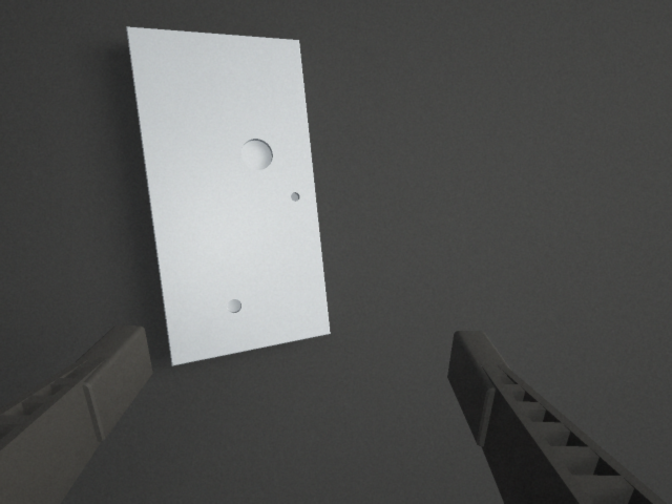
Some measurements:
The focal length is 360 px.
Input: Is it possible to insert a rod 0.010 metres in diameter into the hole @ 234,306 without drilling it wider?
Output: Nope.
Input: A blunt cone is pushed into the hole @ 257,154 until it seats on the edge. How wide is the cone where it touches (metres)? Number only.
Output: 0.016
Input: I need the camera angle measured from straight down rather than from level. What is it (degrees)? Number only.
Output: 19
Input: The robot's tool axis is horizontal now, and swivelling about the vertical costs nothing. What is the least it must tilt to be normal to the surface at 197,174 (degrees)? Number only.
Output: 90
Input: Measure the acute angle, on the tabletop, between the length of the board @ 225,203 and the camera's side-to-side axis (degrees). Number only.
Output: 84
